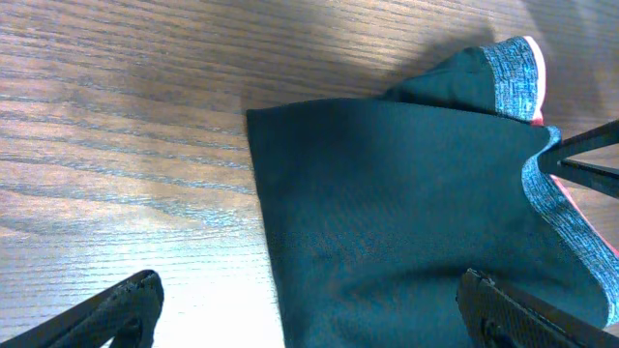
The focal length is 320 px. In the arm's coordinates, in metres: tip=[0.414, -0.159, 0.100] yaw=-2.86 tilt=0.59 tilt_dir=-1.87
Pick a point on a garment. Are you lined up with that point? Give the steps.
Garment: at (409, 197)
Going straight down, the gripper lands at: (251, 233)
Offset right in the image ≈ 0.107 m
Offset up in the image ≈ 0.022 m
Image right, in the arm's axes = (cos(yaw), sin(yaw)) = (cos(-2.86), sin(-2.86)) = (-0.961, -0.278)
Image up, in the arm's axes = (-sin(yaw), cos(yaw)) = (0.278, -0.961)
Move = offset right × image right + offset up × image up = 0.107 × (-0.961, -0.278) + 0.022 × (0.278, -0.961) = (-0.097, -0.051) m
New position = tip + move = (0.414, -0.159) + (-0.097, -0.051) = (0.317, -0.210) m
Distance to move = √((-0.097)² + (-0.051)²) = 0.110 m
Lined up (within 0.02 m)? 0.110 ≥ 0.02, so no
